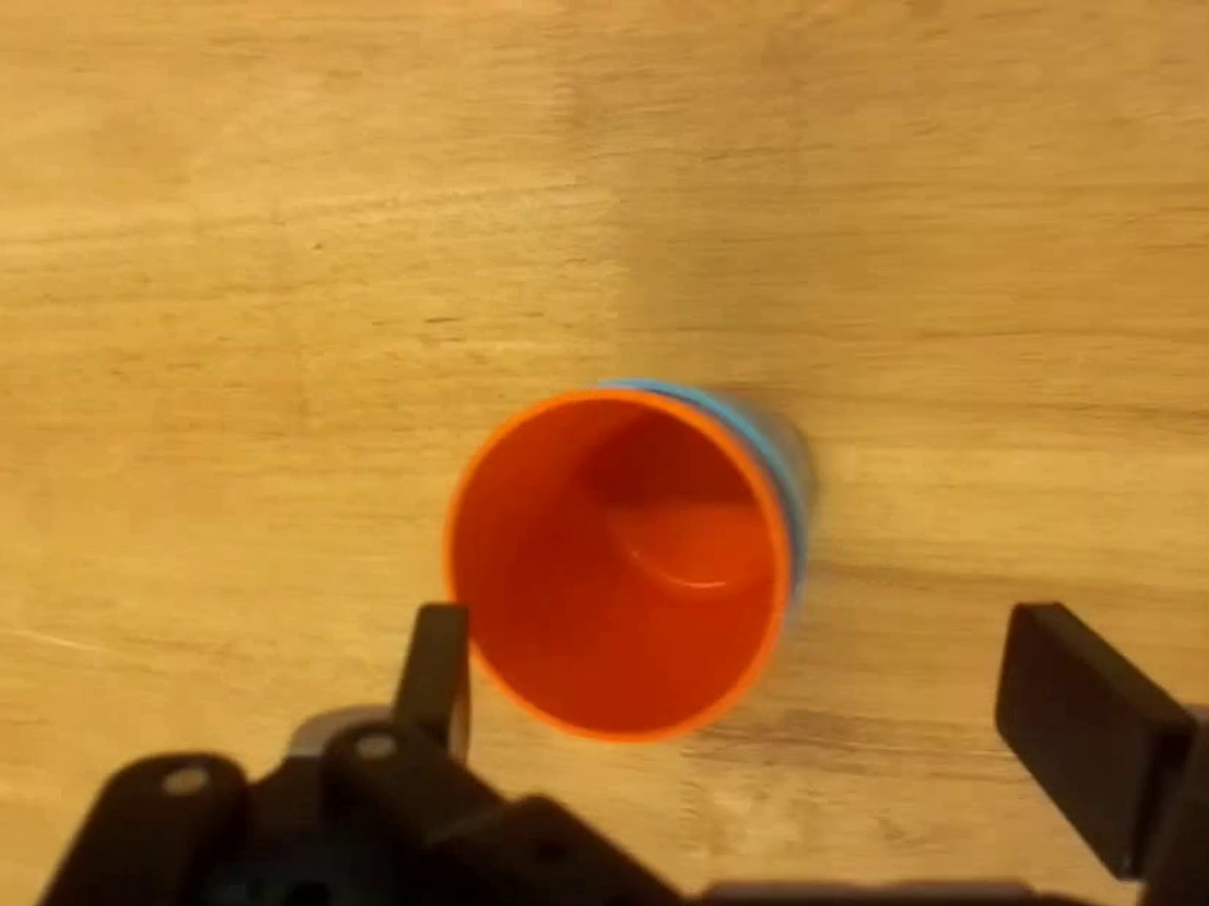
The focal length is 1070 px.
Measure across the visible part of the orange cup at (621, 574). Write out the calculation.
Physical size ≈ 8.5 cm
Endpoints: (598, 738), (649, 381)
Apparent size = sqrt((649 - 598)^2 + (738 - 381)^2) = 361 px
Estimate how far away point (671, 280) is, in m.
0.31
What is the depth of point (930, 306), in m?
0.29
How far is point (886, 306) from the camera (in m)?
0.30
